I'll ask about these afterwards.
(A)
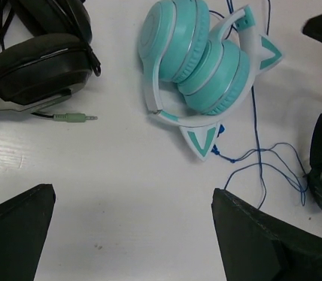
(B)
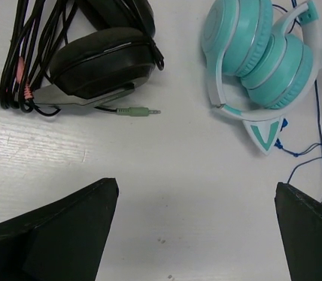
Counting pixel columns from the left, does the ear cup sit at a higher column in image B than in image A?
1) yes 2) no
1) yes
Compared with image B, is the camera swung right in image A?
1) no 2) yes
2) yes
